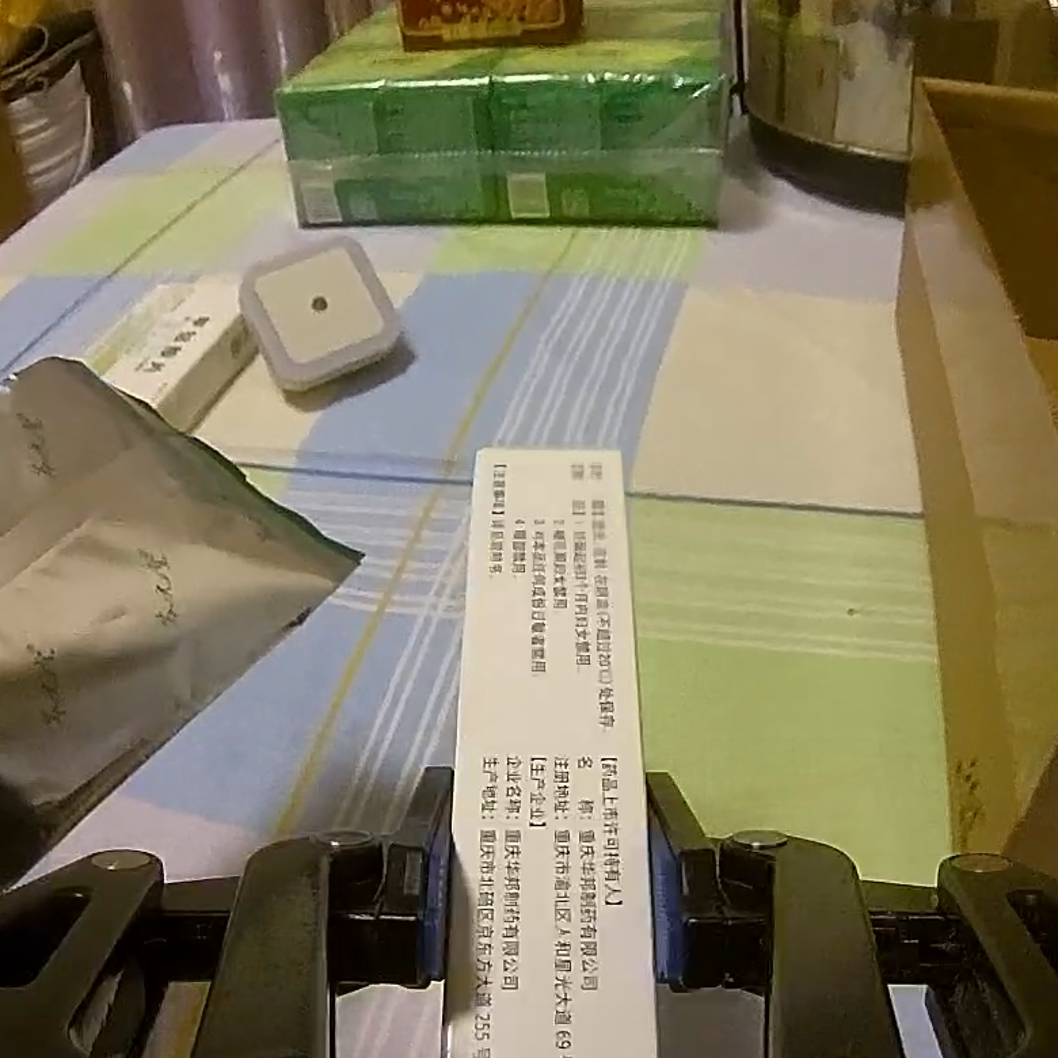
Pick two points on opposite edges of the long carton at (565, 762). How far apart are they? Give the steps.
Physical span ≈ 2.3 cm
Edge pixels: (453, 762), (643, 762)
Span in pixels = 643 - 453 = 190 px
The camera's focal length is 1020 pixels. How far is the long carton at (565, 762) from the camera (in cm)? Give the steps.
Distance = focal length · physical span / span in pixels = 1020 · 2.3 / 190 = 12.3 cm
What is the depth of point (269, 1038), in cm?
6.2
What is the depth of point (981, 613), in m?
0.24
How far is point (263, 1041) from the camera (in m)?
0.06
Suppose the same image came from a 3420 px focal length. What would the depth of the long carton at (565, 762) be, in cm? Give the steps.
Distance = focal length · physical span / span in pixels = 3420 · 2.3 / 190 = 41.4 cm
